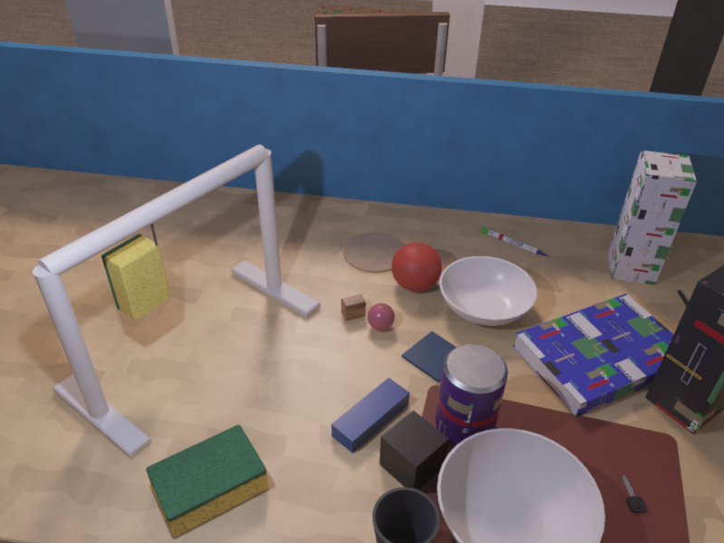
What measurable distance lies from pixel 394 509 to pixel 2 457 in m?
0.469

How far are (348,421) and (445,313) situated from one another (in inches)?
10.24

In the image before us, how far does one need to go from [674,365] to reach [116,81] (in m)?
0.975

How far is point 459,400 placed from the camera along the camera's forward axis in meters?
0.737

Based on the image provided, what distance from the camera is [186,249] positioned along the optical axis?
1.081 meters

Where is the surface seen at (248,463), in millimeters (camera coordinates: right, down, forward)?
(-126, 213, 726)

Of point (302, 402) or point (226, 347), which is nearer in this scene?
point (302, 402)

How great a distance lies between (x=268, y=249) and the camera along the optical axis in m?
0.940

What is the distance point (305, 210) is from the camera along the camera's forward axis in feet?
3.852

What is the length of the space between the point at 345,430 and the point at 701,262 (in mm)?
683

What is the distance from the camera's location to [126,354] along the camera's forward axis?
899mm

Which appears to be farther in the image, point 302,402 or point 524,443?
point 302,402

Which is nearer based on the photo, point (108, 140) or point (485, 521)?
point (485, 521)

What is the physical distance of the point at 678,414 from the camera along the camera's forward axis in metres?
0.818

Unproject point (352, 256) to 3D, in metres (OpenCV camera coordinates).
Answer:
(-0.015, -0.024, 1.066)

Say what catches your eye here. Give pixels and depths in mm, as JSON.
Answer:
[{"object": "ball", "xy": [381, 317], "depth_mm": 916}, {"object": "sponge", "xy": [207, 479], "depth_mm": 710}, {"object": "block", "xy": [370, 414], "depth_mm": 797}, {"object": "pen", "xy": [512, 241], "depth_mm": 1099}]

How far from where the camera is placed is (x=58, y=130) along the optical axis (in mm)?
1208

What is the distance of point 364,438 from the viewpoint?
2.586ft
